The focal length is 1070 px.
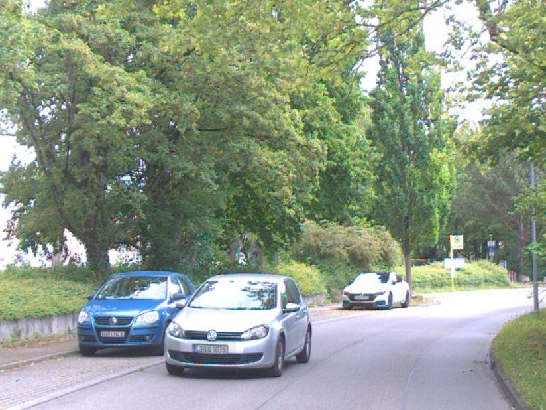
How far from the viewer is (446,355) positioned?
66.3 ft

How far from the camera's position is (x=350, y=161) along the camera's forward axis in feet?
121

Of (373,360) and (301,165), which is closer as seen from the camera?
(373,360)

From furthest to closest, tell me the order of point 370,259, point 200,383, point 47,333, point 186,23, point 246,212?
point 370,259 > point 246,212 > point 47,333 > point 186,23 > point 200,383

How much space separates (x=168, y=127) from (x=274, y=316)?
1376cm

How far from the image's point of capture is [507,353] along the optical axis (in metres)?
17.5

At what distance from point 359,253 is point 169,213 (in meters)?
21.1

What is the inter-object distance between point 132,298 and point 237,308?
136 inches

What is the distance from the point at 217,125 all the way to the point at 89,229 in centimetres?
432

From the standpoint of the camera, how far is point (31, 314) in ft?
70.6

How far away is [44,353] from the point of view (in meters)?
19.1

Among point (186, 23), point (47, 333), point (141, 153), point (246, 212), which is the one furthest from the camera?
point (246, 212)

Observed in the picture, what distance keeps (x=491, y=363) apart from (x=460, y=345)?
14.0 feet

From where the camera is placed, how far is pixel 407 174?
4648cm

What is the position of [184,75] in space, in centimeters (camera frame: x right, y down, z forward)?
(-220, -306, 2712)

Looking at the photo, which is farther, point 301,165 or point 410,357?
point 301,165

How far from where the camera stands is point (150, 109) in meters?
23.8

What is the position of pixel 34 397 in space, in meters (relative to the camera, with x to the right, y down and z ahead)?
(-2.86, 2.20, 12.83)

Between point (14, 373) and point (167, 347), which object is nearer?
point (14, 373)

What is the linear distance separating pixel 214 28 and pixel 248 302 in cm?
601

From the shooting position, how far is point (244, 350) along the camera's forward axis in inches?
617

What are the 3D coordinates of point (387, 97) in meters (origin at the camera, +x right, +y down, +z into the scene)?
(5.26, -4.71, 49.41)

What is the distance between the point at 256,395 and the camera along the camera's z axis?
1371 cm
